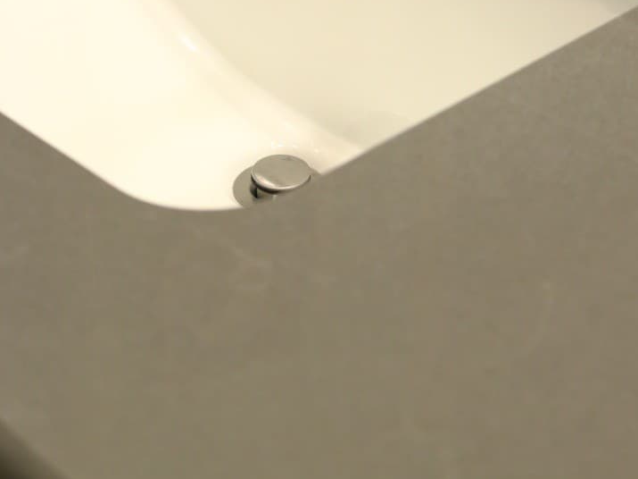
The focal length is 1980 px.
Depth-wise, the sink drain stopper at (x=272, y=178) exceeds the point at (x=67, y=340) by 28.6 cm.
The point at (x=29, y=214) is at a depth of 71.6 cm.
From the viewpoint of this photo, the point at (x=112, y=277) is 69.1 cm away.
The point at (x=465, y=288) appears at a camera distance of 69.2 cm.
